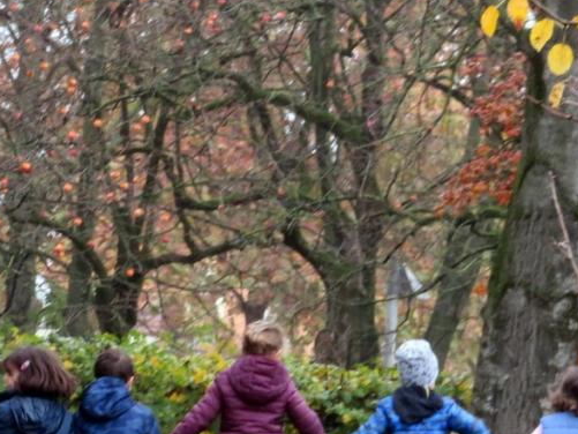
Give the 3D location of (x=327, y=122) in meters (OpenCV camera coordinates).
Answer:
(0.43, -1.07, 29.36)

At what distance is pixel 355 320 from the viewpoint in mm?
32209

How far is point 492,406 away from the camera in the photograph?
2007 cm

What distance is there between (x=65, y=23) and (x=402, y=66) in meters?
3.99

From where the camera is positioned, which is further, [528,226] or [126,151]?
[126,151]

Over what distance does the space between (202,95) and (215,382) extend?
1604 cm

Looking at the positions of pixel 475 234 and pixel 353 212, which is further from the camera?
pixel 353 212

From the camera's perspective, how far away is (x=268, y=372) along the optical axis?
547 inches

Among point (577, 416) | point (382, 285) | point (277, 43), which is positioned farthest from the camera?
point (382, 285)

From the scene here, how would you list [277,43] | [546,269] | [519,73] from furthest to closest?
[277,43]
[519,73]
[546,269]

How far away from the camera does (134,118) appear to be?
28.2 meters

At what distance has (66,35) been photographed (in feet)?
89.0

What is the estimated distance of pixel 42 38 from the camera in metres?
26.2

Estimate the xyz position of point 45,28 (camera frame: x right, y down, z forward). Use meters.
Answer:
(-2.45, -1.90, 25.81)

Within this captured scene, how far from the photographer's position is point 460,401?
22.3 meters

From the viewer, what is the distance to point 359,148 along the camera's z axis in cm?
2793

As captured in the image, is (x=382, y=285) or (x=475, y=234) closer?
(x=475, y=234)

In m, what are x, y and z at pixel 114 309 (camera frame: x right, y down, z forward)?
(-1.94, 1.03, 28.53)

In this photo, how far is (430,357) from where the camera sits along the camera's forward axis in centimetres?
1395

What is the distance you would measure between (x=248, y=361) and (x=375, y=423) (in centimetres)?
77

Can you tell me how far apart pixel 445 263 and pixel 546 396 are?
10.6 meters

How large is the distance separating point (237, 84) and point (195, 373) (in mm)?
8969

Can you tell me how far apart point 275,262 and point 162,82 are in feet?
30.9
